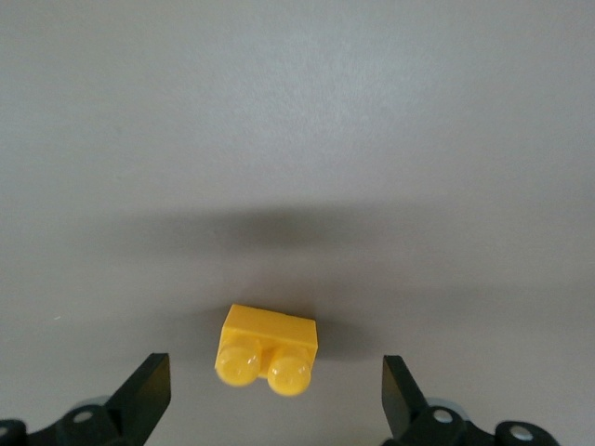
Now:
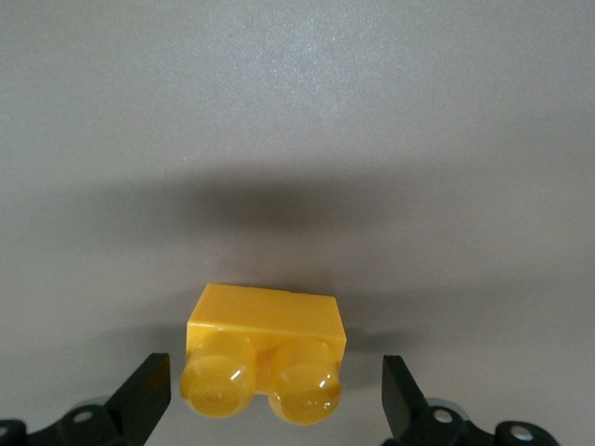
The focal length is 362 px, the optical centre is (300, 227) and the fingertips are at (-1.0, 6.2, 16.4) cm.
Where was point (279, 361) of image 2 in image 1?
[276, 356]
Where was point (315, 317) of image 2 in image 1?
[300, 331]
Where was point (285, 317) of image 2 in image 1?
[282, 330]
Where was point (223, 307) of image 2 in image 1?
[244, 319]
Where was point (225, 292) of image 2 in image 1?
[245, 309]
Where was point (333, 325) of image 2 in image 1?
[311, 337]
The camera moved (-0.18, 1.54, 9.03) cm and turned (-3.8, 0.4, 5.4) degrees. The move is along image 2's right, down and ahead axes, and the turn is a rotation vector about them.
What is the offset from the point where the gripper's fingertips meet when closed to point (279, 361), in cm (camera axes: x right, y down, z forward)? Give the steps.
Same point in image 1: (276, 356)
Lens distortion: small, but the parallax is too slight for a reliable depth
Depth by eye ~ 13.1 cm
Right of the camera = (x - centre x) * depth / focal length = (279 - 300) * 13.1 / 362 = -0.8 cm
Down from the camera = (y - centre y) * depth / focal length = (361 - 227) * 13.1 / 362 = 4.8 cm
Offset = (right, down, depth) - fingertips = (-0.8, 4.8, 13.1) - (-1.0, 6.2, 16.4) = (0.2, -1.4, -3.3) cm
Would closing now pinch that exact spot? maybe
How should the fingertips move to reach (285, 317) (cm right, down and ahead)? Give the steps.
Same point in image 1: (282, 330)
Lens distortion: small
Corrected for the turn = (282, 330) rotated by (3.8, -0.4, -5.4) degrees = (288, 306)
Shift in y = 306 - 317 = -11 px
Pixels from centre = 306 - 227 = 79 px
Depth = (focal length * move down - pixels from centre * move ahead) / shift = (362 * 1.54 - 79 * 9.03) / (-11) = (557.48 - 713.37) / (-11) = -155.89 / (-11) = 14.2 cm
Right of the camera = (x - centre x) * depth / focal length = (285 - 300) * 14.2 / 362 = -0.6 cm
Down from the camera = (y - centre y) * depth / focal length = (317 - 227) * 14.2 / 362 = 3.5 cm
Offset = (right, down, depth) - fingertips = (-0.6, 3.5, 14.2) - (-1.0, 6.2, 16.4) = (0.4, -2.7, -2.2) cm
Would closing now pinch that exact spot? no
